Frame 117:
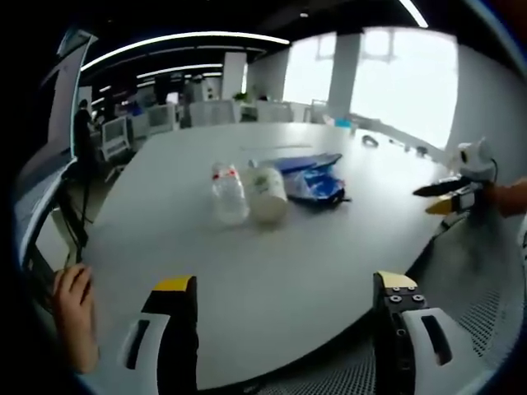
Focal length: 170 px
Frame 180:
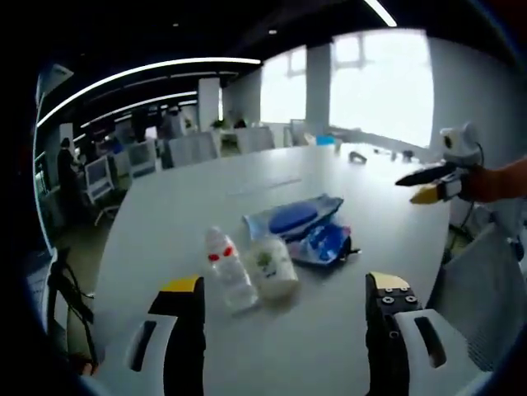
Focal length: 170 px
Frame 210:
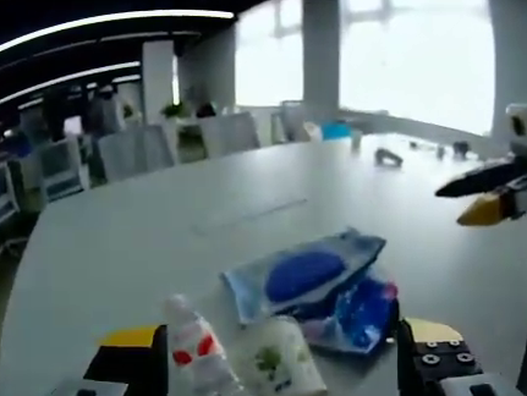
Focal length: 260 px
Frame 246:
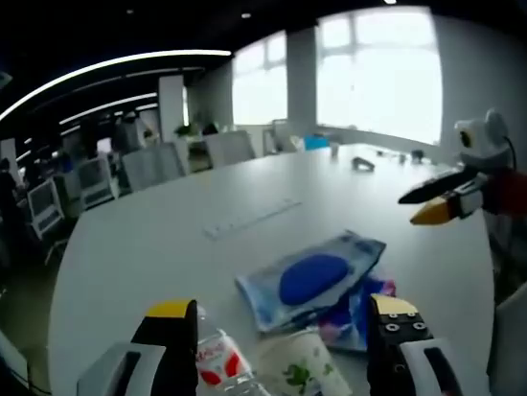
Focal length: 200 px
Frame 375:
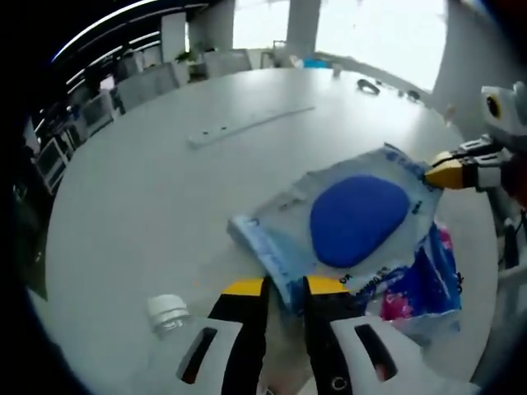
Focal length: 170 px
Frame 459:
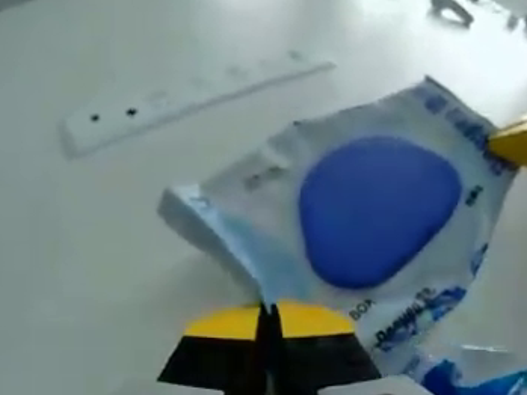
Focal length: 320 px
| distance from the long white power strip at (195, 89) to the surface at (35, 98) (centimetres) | 18 |
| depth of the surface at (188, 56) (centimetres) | 32 |
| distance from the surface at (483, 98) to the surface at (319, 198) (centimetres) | 37 |
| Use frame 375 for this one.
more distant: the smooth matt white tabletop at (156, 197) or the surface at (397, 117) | surface at (397, 117) |
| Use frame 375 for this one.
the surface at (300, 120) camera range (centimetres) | 32 |
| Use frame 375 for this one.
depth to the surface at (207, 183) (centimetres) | 20 |
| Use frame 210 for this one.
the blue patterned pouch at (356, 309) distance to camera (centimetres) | 27 |
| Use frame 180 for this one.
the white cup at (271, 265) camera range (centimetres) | 23 |
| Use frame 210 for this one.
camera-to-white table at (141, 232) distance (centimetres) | 52 |
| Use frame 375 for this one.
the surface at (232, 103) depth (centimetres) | 37 |
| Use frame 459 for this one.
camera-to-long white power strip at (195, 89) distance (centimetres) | 29 |
